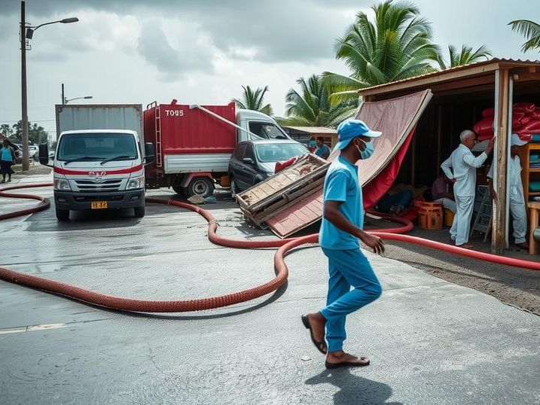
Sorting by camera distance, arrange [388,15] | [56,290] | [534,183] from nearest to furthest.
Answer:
[56,290] → [534,183] → [388,15]

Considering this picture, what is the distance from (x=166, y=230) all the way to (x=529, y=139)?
6962 mm

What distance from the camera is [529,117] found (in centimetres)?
857

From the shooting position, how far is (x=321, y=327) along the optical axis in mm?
4077

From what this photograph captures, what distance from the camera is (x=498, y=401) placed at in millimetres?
3454

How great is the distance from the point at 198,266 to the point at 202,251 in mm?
1142

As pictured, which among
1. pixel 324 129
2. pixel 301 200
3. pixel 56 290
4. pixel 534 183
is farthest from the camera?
pixel 324 129

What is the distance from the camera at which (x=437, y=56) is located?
27.6 meters

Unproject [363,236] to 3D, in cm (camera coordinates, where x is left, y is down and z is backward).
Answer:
(-63, 23, -374)

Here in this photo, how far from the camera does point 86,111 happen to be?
16.0 m

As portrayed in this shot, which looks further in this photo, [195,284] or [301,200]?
[301,200]

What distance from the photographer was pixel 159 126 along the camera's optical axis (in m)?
16.5

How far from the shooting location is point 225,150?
17111 mm

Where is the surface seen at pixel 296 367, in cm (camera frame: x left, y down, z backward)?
(-20, 124, -416)

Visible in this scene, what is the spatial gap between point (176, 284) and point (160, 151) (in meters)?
10.2

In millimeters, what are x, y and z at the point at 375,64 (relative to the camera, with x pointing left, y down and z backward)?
(-5247, -6876, -27338)

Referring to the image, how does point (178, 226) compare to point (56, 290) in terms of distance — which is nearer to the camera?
point (56, 290)

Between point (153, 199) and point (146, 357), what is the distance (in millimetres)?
12779

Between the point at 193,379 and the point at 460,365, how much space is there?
1.96 m

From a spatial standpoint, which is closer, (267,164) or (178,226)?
(178,226)

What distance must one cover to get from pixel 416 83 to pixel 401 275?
4612 mm

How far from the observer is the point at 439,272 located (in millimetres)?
7081

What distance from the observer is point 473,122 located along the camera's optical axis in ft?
42.1
